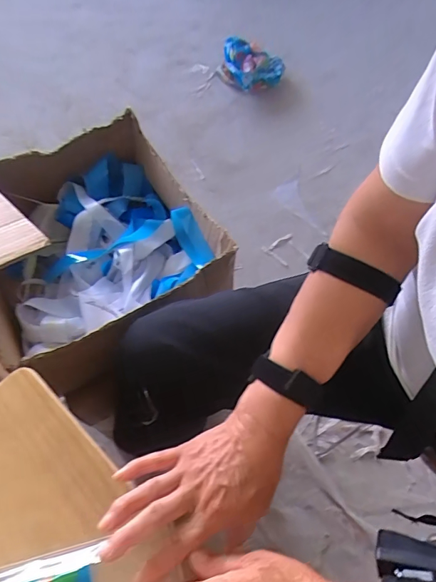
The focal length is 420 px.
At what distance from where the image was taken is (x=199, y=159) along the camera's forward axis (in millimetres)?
1290

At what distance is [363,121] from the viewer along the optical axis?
1.334 metres

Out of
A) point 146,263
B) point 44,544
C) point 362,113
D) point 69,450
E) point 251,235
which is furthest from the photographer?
point 362,113

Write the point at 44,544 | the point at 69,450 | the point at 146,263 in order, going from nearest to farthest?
the point at 44,544 → the point at 69,450 → the point at 146,263

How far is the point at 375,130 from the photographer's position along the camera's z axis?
131.1 cm

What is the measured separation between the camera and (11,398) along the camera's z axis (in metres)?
0.423

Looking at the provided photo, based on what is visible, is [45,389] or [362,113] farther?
[362,113]

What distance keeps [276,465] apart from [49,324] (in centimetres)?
43.7

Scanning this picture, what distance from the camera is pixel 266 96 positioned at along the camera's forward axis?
4.440 ft

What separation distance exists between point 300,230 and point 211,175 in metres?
0.323

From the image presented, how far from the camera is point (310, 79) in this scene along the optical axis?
1.427m

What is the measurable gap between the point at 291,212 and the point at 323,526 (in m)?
0.785

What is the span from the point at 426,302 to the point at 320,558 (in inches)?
27.74

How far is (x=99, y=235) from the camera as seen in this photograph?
2.439ft

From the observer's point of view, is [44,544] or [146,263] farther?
[146,263]

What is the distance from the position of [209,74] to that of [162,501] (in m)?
1.486

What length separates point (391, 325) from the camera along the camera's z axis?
1.347ft

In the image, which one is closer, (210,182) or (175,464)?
(175,464)

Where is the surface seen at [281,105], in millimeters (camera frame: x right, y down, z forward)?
(204, -599, 1347)

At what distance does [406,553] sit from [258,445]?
135 millimetres

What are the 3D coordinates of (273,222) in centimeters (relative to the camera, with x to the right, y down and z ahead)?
(15.8, -19.3, 118.0)

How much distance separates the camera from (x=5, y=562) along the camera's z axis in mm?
354

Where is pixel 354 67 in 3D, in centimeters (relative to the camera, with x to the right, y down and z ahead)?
(48.3, -79.0, 147.6)
